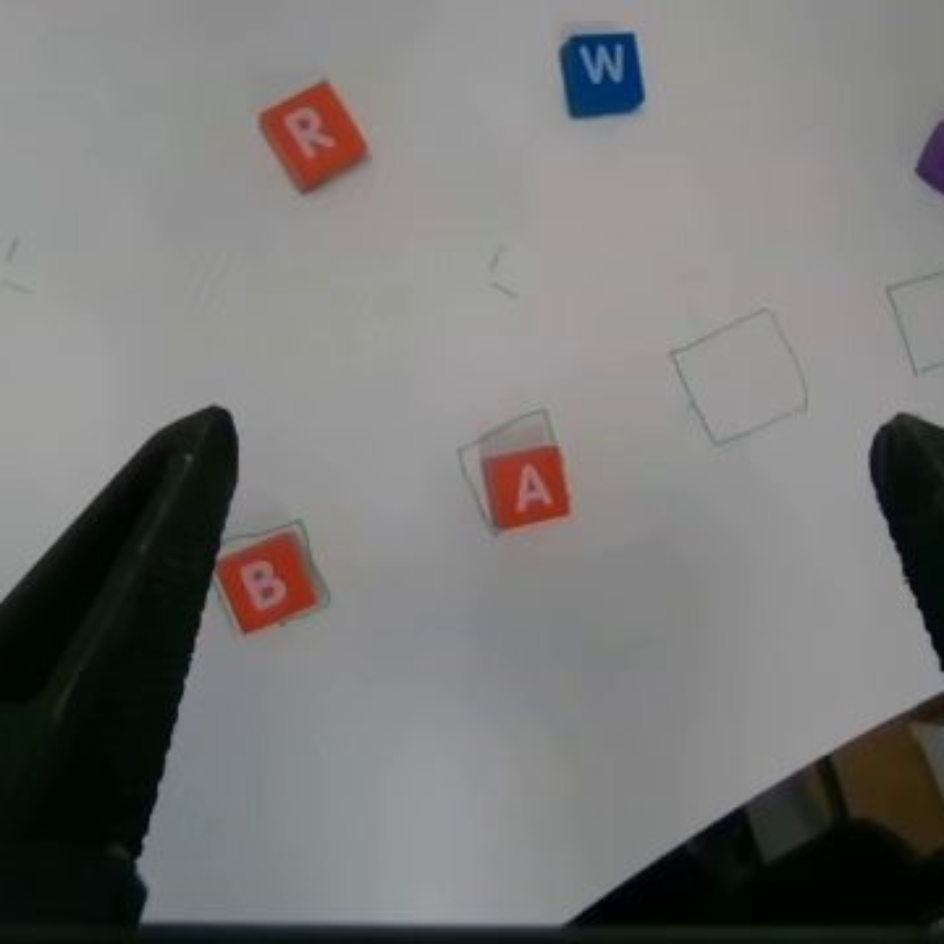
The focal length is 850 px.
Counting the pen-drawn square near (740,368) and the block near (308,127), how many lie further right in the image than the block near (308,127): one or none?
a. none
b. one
b
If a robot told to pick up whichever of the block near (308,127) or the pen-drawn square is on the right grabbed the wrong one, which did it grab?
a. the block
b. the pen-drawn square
a
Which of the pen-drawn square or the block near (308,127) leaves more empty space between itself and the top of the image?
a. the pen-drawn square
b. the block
a
